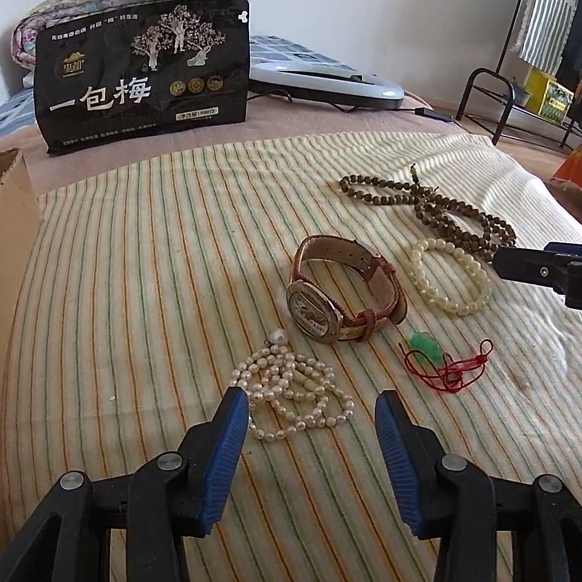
Tell me how far into the scene the striped cloth seen at x=156, y=278 sits, measured from the camera. In cm, please. Leave out the unit. 17.2
Checking: how far is the wristwatch seen at x=321, y=318 from my camera right now? In cm, please. Leave out the unit. 15.5
teleop here, will the wristwatch seen at x=321, y=318 fit between the pads at 11 cm open? Answer yes or no. Yes
how far is it the clothes rack seen at x=507, y=99 to the striped cloth seen at x=156, y=278
In cm, please. Leave out the unit. 196.9
